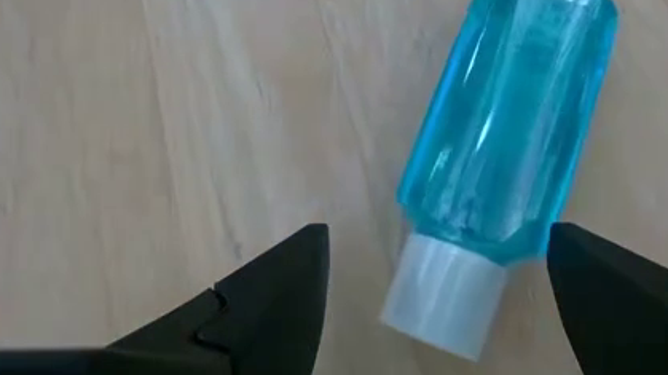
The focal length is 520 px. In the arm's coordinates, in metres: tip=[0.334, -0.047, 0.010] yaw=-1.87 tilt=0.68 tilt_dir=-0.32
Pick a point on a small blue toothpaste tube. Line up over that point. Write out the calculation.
Small blue toothpaste tube: at (512, 122)
Spot straight below the gripper: (435, 241)
Offset right in the image ≈ 0.017 m
Offset up in the image ≈ 0.025 m
Image right, in the arm's axes = (cos(yaw), sin(yaw)) = (cos(-1.87), sin(-1.87)) = (-0.295, -0.956)
Image up, in the arm's axes = (-sin(yaw), cos(yaw)) = (0.956, -0.295)
Move = offset right · image right + offset up · image up = 0.017 · (-0.295, -0.956) + 0.025 · (0.956, -0.295) = (0.019, -0.024) m
Target = tip + move = (0.334, -0.047) + (0.019, -0.024) = (0.353, -0.071) m
Distance to move = √(0.019² + (-0.024)²) = 0.031 m
Lined up before the move (within 0.02 m)? 0.031 ≥ 0.02, so no
